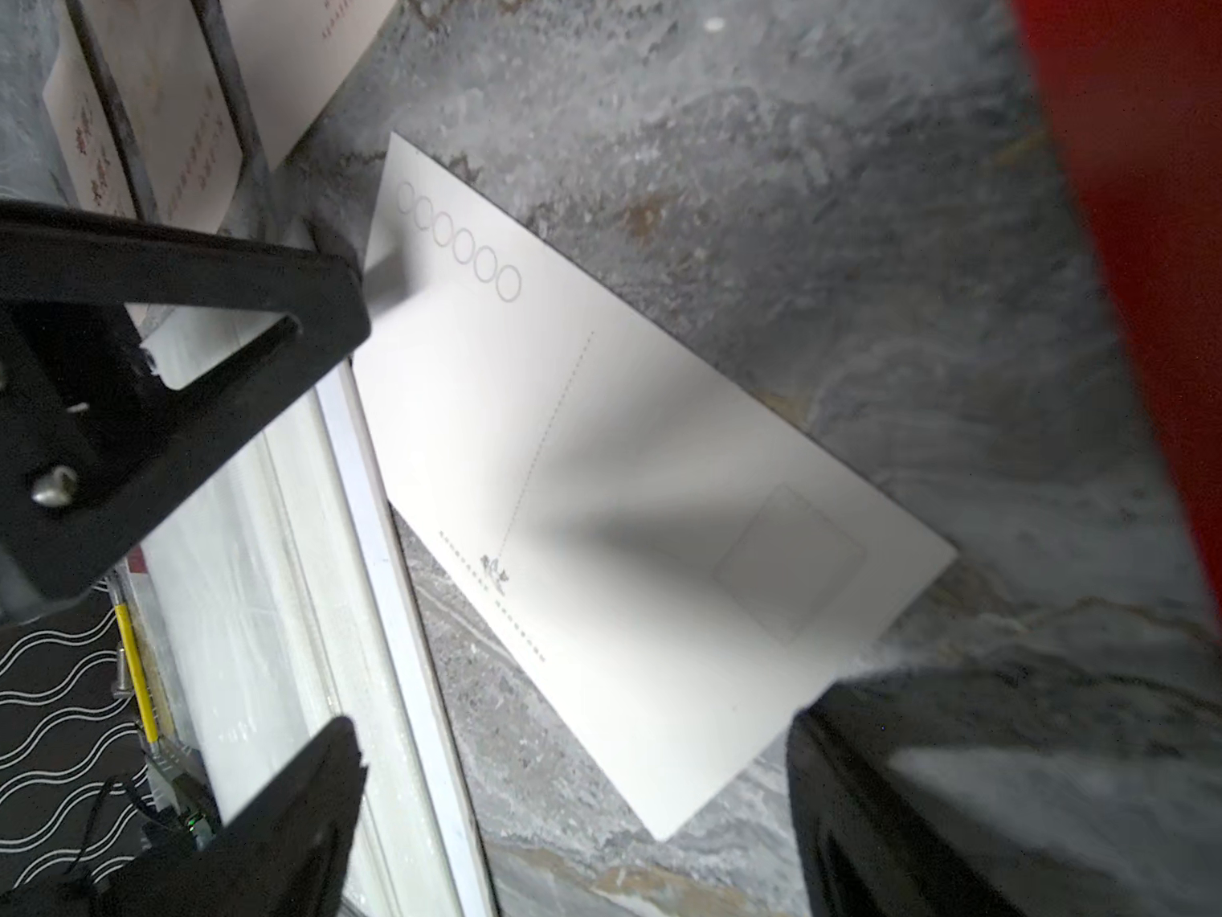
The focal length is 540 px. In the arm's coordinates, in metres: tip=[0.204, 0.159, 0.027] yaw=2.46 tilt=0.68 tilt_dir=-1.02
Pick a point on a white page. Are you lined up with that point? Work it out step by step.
White page: at (676, 558)
Spot straight below the gripper: (653, 676)
Error right in the image ~ 0.004 m
Error up in the image ~ 0.027 m
Image right, in the arm's axes = (cos(yaw), sin(yaw)) = (cos(2.46), sin(2.46)) = (-0.777, 0.630)
Image up, in the arm's axes = (-sin(yaw), cos(yaw)) = (-0.630, -0.777)
Move = error right * image right + error up * image up = 0.004 * (-0.777, 0.630) + 0.027 * (-0.630, -0.777) = (-0.020, -0.018) m
Goal = tip + move = (0.204, 0.159) + (-0.020, -0.018) = (0.184, 0.141) m
Distance to move = sqrt((-0.020)**2 + (-0.018)**2) = 0.027 m
Lined up (within 0.02 m)? 0.027 >= 0.02, so no
